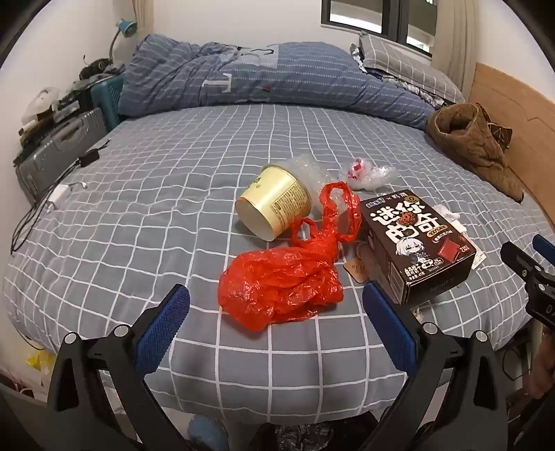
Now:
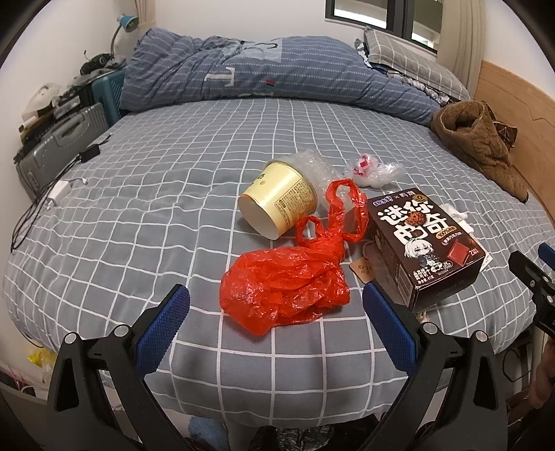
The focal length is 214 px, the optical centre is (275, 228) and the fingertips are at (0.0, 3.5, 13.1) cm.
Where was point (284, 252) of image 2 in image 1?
[280, 252]
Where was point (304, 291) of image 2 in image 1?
[299, 289]
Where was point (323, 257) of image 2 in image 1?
[316, 256]
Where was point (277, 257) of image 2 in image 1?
[272, 257]
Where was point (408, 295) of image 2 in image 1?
[400, 291]
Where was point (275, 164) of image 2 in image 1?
[270, 168]
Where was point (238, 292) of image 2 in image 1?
[235, 290]
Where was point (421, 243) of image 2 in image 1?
[412, 241]
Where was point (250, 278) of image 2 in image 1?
[247, 276]
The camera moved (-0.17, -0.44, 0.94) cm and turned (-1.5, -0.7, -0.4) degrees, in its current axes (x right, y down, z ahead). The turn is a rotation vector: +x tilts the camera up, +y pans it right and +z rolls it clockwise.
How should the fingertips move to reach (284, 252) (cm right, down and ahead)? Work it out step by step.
Match in image 1: (280, 252)
Lens distortion: small
Corrected for the turn = (280, 252) rotated by (1.5, 0.7, 0.4) degrees = (282, 246)
Shift in y = 246 - 252 = -6 px, too small to triangulate
Estimated depth ≈ 19.0 cm
Right of the camera = (x - centre x) * depth / focal length = (284 - 275) * 19.0 / 214 = 0.8 cm
Down from the camera = (y - centre y) * depth / focal length = (252 - 228) * 19.0 / 214 = 2.1 cm
Offset = (right, down, depth) - fingertips = (0.8, 2.1, 19.0) - (0.0, 3.5, 13.1) = (0.8, -1.4, 5.9) cm
Between the fingers? no
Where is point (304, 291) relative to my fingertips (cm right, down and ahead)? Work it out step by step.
Match in image 1: (299, 289)
Lens distortion: small
Corrected for the turn = (299, 289) rotated by (1.5, 0.7, 0.4) degrees = (301, 283)
Shift in y = 283 - 291 = -8 px, too small to triangulate
Estimated depth ≈ 17.6 cm
Right of the camera ≈ 2.5 cm
Down from the camera ≈ 5.4 cm
Offset = (right, down, depth) - fingertips = (2.5, 5.4, 17.6) - (0.0, 3.5, 13.1) = (2.5, 1.9, 4.5) cm
Between the fingers? no
